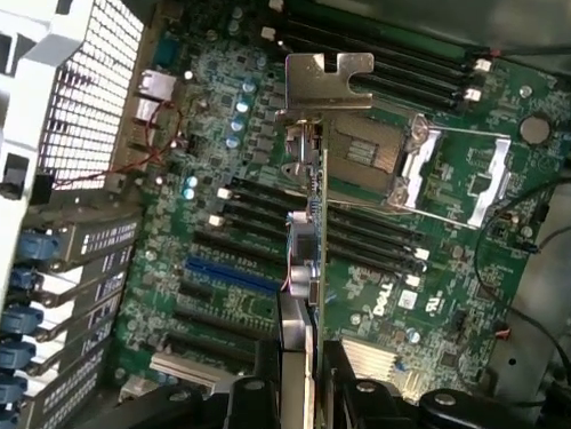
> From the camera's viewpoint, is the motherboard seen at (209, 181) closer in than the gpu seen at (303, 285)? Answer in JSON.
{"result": false}
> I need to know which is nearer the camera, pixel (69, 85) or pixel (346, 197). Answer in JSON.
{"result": "pixel (69, 85)"}
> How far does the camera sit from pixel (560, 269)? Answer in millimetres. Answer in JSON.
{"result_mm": 349}
